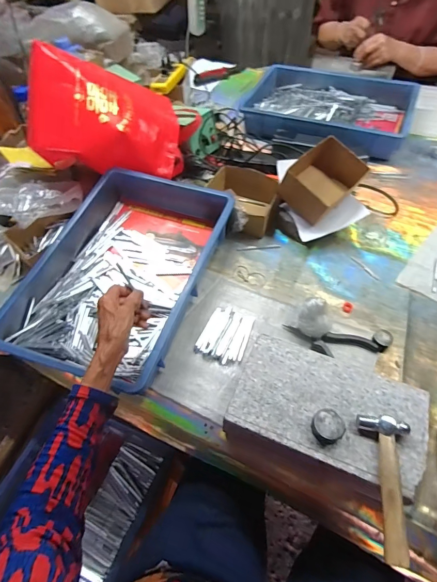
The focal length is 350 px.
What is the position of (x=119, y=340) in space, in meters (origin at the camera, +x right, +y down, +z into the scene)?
(-0.132, 0.066, 0.464)

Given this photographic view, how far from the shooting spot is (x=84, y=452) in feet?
1.333

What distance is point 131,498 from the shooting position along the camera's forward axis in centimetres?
67.7

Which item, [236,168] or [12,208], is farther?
[236,168]

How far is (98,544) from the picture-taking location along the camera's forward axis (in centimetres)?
65.6

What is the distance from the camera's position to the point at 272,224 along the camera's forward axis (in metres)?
0.780

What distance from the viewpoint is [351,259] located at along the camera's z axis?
70.8 cm

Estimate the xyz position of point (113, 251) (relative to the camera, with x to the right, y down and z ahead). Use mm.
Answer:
(-218, -83, 724)

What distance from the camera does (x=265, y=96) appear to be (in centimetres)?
103.3

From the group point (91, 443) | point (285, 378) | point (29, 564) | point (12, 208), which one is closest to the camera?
point (29, 564)

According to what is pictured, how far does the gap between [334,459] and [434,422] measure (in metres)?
0.197

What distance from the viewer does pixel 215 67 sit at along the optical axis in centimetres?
129.7

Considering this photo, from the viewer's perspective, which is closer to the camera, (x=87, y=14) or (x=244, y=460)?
(x=244, y=460)

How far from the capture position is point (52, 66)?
0.675 meters

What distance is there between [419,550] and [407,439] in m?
0.144

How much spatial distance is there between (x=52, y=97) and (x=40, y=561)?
0.732 metres

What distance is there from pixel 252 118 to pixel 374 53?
0.458 meters

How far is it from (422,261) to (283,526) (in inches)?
29.47

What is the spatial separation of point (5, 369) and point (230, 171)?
94.8 centimetres

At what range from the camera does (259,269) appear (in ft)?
2.302

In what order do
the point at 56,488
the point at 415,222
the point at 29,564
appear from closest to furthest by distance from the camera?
the point at 29,564
the point at 56,488
the point at 415,222

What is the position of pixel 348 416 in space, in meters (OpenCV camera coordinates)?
(0.170, 0.164, 0.454)

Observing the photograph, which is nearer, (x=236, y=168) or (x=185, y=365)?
(x=185, y=365)
